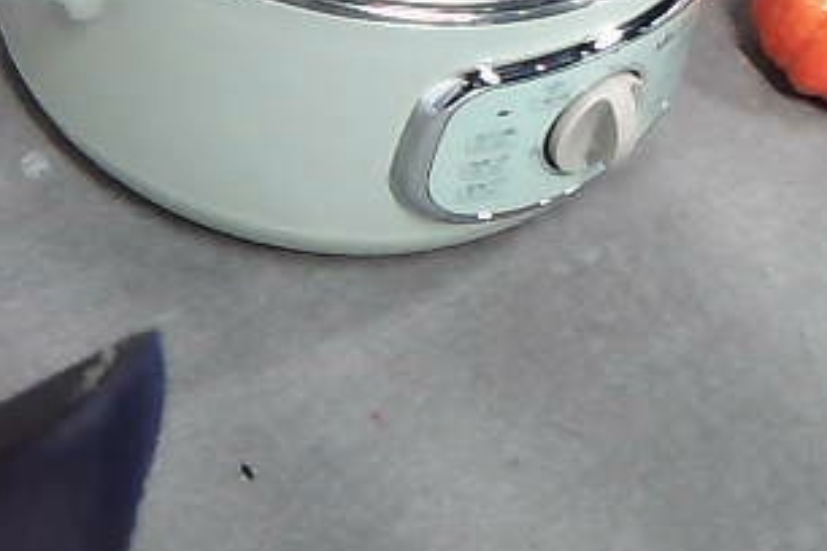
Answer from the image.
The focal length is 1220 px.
Query: If a hook dragged the knob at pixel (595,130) horizontally until it reached the nearer side edge of the picture, would it move left or right? Return JSON.
Result: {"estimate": "right"}
Query: Sliding the knob straight sideways out of the frame, which way is the shorter trip, right or left? Return JSON.
Result: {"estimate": "right"}
